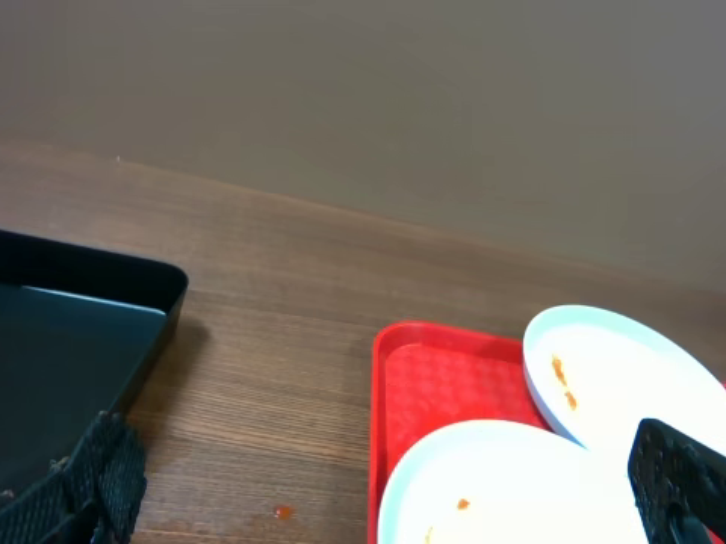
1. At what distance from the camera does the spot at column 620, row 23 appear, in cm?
48.7 cm
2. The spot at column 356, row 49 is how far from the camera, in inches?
20.3 in
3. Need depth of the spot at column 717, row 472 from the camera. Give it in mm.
69 mm
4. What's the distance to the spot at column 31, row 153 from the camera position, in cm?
55.0 cm
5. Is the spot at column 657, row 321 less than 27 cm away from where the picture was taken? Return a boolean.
False
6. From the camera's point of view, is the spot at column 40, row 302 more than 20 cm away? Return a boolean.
True
